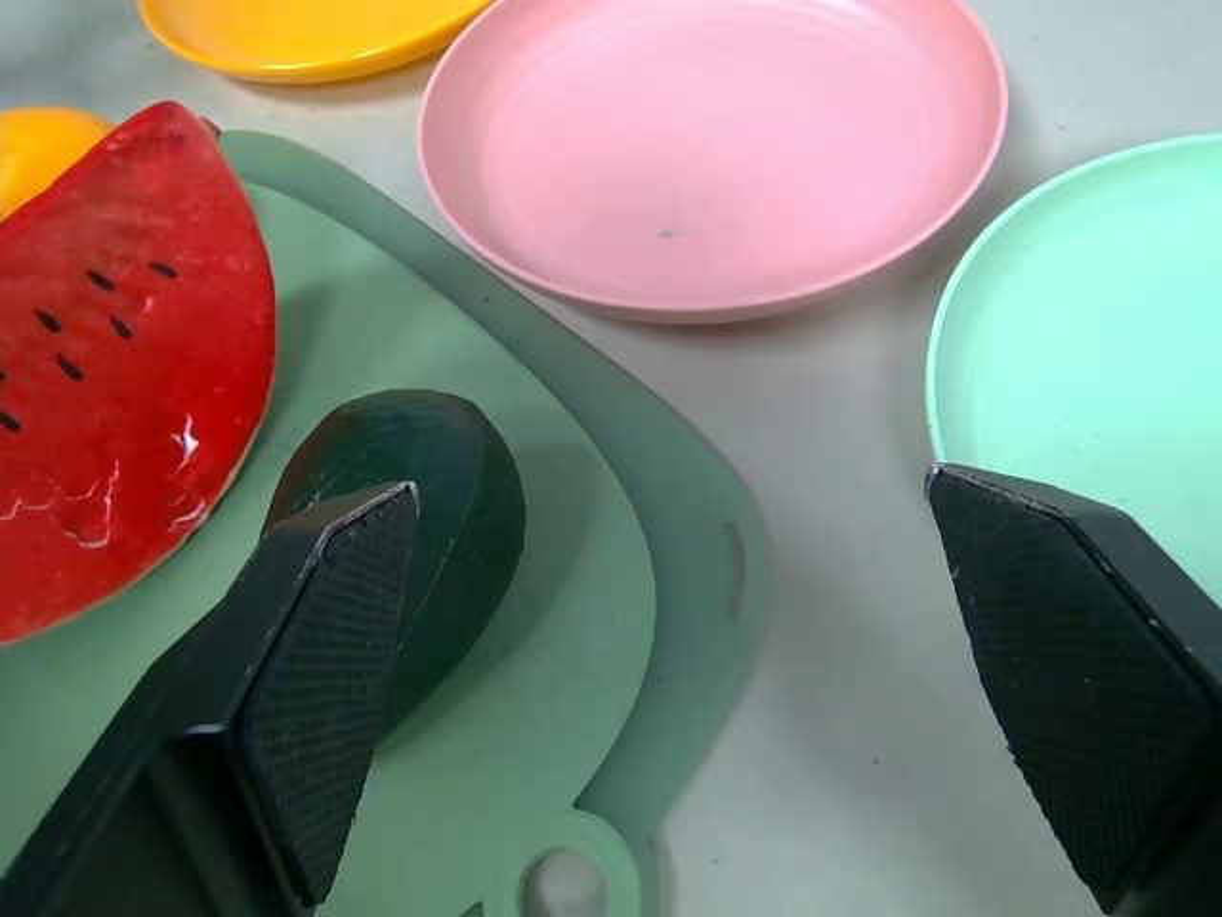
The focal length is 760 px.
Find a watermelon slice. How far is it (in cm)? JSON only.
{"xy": [138, 297], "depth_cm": 18.1}
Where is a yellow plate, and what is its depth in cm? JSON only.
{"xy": [312, 52], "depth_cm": 31.8}
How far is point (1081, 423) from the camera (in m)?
0.19
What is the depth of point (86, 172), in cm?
17.0
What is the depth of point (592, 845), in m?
0.16
